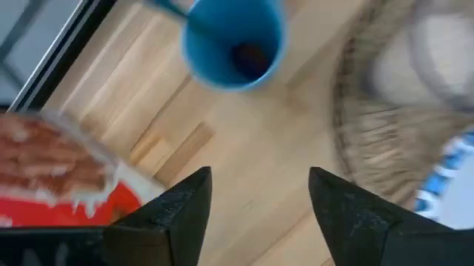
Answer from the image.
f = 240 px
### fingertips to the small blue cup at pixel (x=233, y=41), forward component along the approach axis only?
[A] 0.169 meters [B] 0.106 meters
[A] 0.169 meters

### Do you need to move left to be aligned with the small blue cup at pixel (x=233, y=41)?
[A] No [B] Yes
[B] Yes

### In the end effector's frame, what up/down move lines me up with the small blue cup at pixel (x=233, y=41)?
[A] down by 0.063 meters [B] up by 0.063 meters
[B] up by 0.063 meters

